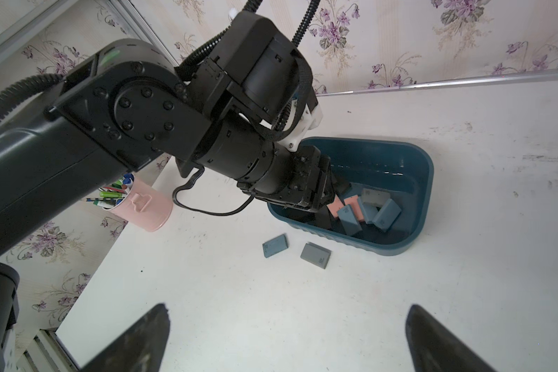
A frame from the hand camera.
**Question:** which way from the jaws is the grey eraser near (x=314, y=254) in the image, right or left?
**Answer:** right

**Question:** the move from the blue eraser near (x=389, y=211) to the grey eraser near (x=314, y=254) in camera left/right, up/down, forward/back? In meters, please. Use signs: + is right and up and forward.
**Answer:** -0.113, -0.068, +0.024

